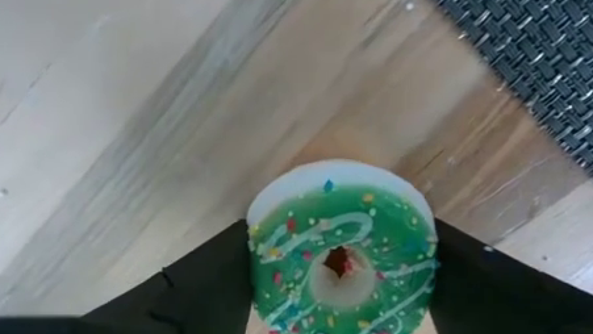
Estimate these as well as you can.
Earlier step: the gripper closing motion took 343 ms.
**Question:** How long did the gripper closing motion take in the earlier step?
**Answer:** 343 ms

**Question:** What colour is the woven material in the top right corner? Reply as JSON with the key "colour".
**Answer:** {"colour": "dark grey"}

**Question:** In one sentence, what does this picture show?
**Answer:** A donut with green icing and colourful sprinkles sits between two black gripper fingers above a wooden surface, with a dark woven mat in the corner.

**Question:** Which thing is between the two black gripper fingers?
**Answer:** The sprinkled donut

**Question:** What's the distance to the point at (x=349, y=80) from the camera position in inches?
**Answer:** 3.4 in

